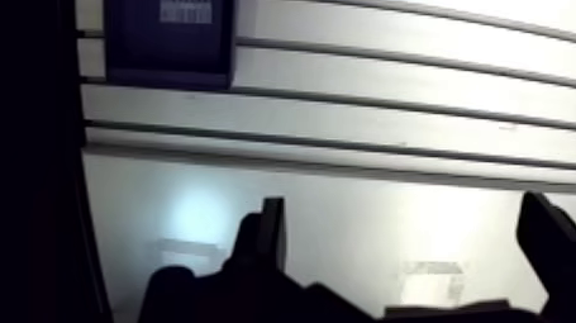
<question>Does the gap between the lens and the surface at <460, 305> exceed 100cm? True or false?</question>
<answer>false</answer>
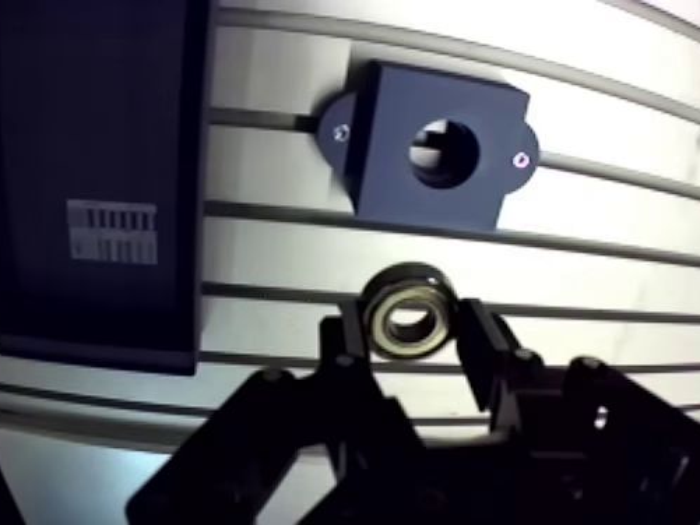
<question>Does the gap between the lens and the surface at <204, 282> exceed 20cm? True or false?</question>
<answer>true</answer>
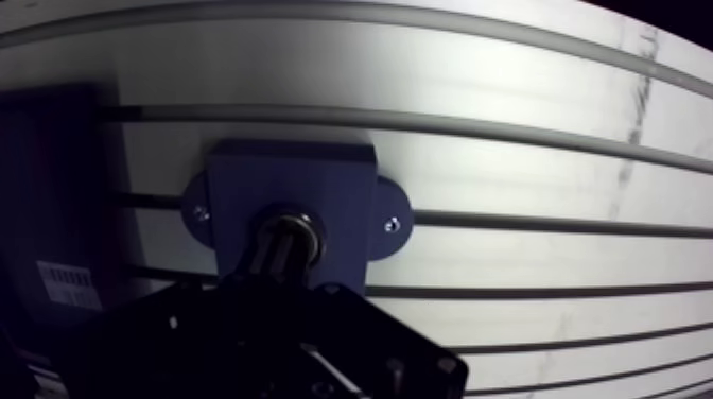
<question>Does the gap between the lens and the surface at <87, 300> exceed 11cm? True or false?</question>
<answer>true</answer>
